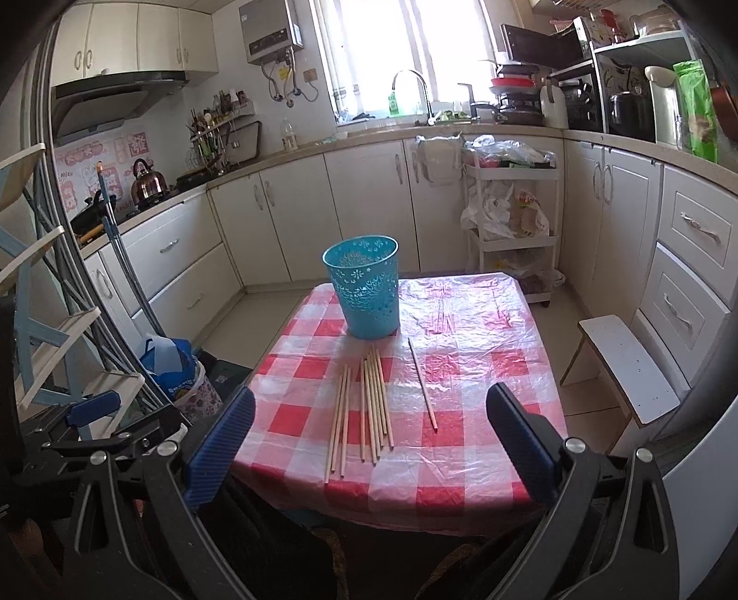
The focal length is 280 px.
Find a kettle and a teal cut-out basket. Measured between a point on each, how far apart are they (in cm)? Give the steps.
Kettle: pixel (150, 182), depth ≈ 114.2 cm
Teal cut-out basket: pixel (362, 276), depth ≈ 43.7 cm
Difference in the image plane ≈ 143.6 cm
Depth difference = 114.2 − 43.7 = 70.5 cm
Total distance = √(difference in the image plane² + depth difference²) = √(143.6² + 70.5²) = 160.0 cm
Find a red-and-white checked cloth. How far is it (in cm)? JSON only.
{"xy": [455, 480], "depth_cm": 27.3}
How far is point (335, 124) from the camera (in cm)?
152.6
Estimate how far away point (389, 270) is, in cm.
45.5
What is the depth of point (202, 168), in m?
1.440
